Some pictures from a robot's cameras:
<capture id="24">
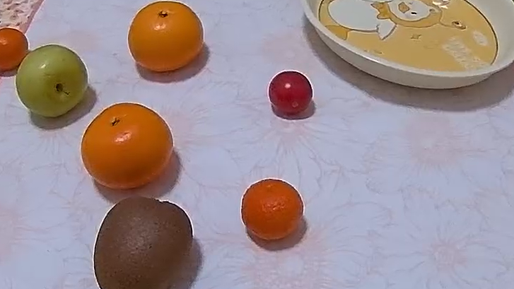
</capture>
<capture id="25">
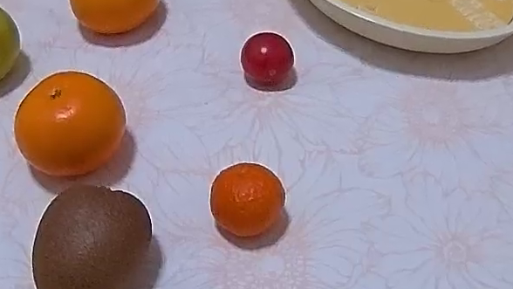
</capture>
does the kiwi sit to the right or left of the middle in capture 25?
Left.
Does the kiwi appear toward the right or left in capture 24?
Left.
